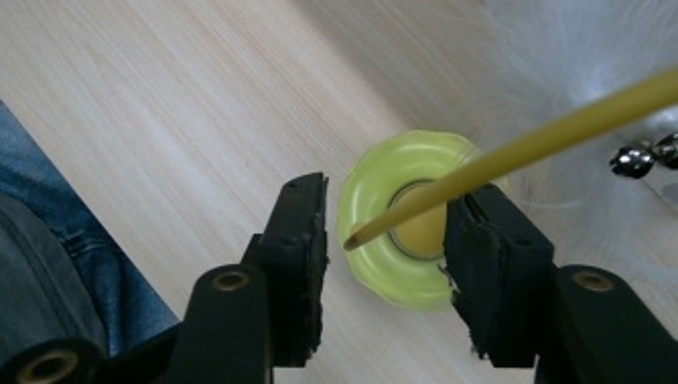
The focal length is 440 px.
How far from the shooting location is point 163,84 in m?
0.278

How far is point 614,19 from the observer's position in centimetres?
16.5

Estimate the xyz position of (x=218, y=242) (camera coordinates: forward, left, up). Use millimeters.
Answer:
(272, 74, -31)

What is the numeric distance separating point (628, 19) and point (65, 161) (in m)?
0.314

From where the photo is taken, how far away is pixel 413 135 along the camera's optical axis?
0.208 m

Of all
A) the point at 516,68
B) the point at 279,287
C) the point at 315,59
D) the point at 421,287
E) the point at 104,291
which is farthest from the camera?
the point at 104,291

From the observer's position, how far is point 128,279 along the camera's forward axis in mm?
343

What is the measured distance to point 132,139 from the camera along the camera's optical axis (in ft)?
0.920

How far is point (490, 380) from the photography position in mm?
252

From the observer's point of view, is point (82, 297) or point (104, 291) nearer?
point (82, 297)

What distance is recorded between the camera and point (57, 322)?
0.944 feet

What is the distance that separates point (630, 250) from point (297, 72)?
21.9cm

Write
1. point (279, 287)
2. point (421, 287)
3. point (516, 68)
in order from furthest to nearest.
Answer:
point (516, 68) → point (421, 287) → point (279, 287)

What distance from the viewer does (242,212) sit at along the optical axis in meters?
0.271

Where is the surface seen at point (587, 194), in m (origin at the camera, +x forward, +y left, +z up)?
(0.242, -0.139, -0.001)

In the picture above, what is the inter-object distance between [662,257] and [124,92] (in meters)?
0.336

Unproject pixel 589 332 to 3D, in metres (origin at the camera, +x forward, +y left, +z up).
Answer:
(0.060, -0.035, -0.019)

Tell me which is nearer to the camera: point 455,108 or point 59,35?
point 455,108

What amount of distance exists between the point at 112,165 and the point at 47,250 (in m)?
0.076

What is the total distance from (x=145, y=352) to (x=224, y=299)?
0.014m

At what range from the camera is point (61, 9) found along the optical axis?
0.944 ft

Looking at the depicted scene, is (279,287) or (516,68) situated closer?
(279,287)

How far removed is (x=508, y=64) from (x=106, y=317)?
31.8cm
